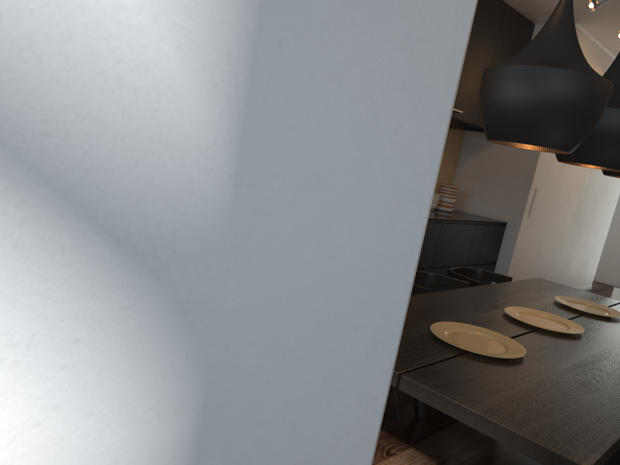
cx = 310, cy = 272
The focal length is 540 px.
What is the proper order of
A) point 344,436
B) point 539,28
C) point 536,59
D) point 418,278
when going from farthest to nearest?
point 539,28
point 418,278
point 536,59
point 344,436

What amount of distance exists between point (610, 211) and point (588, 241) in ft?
2.30

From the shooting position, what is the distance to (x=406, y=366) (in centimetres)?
167

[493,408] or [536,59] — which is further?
[536,59]

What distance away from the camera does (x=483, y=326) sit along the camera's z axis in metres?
2.28

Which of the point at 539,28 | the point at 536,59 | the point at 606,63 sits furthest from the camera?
the point at 606,63

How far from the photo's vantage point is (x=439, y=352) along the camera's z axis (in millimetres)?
1855

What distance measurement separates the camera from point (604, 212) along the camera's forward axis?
7201mm

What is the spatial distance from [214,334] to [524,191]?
560cm

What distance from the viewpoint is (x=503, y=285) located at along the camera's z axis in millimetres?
3235

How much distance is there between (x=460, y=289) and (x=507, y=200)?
2908 mm

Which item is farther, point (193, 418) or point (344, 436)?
point (344, 436)

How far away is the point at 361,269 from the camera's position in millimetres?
258

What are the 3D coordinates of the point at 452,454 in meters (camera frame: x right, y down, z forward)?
(0.68, 0.86, 2.54)

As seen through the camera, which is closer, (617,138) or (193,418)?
(193,418)

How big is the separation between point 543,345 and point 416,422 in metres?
0.89

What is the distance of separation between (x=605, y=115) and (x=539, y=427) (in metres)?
1.38

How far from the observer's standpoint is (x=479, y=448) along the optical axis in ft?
8.64

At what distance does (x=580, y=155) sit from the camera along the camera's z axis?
2240mm

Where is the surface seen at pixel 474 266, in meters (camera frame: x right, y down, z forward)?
(1.60, -0.06, 5.20)

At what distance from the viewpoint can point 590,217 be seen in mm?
6815

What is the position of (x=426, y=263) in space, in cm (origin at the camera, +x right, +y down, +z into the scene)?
(99, -8, 453)

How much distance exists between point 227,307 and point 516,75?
1726 millimetres
